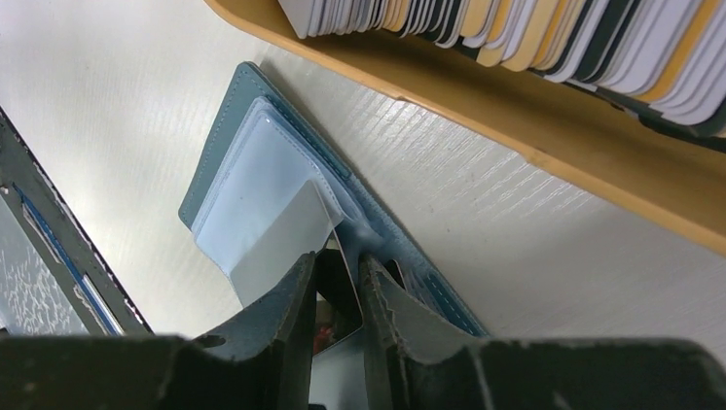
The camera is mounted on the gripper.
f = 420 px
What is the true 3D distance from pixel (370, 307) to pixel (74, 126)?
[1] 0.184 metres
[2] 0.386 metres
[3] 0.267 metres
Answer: [3]
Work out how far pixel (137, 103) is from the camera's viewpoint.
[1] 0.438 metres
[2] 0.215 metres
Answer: [2]
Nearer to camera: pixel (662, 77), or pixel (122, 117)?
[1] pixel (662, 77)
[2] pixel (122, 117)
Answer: [1]
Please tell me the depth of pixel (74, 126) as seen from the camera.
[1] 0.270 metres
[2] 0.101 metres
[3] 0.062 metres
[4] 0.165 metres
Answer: [1]
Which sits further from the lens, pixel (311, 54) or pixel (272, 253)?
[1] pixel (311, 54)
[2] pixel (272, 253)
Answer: [2]
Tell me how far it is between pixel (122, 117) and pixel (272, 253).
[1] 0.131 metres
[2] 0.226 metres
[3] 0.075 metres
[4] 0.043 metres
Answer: [1]
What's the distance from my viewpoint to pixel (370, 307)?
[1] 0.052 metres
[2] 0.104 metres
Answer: [2]
